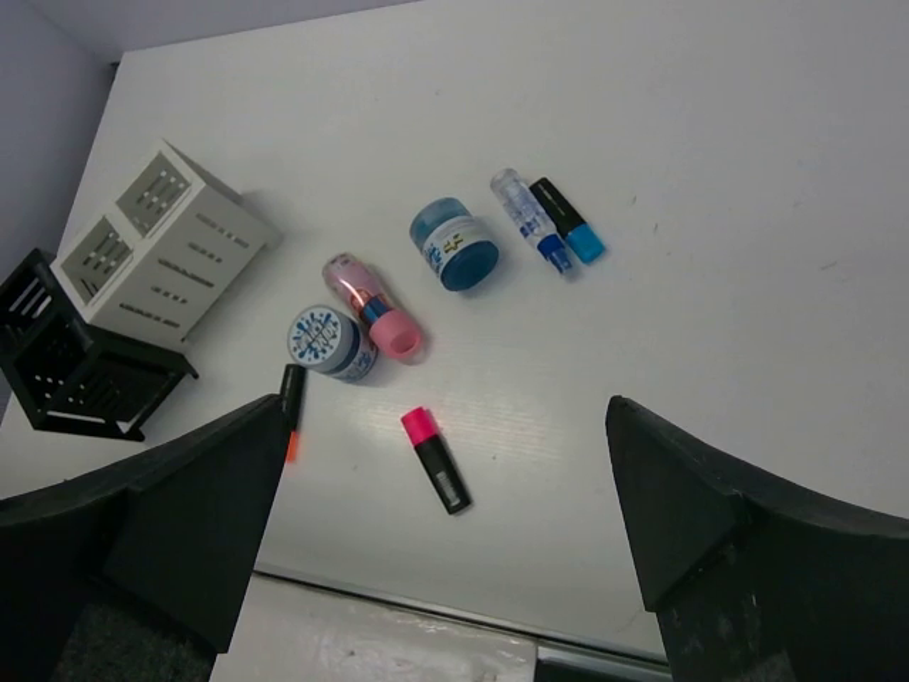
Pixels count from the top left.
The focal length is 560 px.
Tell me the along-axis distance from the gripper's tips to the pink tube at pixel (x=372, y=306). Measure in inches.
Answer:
12.0 inches.
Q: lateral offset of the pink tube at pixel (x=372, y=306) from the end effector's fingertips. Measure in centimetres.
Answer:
9.2 centimetres left.
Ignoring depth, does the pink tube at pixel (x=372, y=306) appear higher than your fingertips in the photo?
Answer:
Yes.
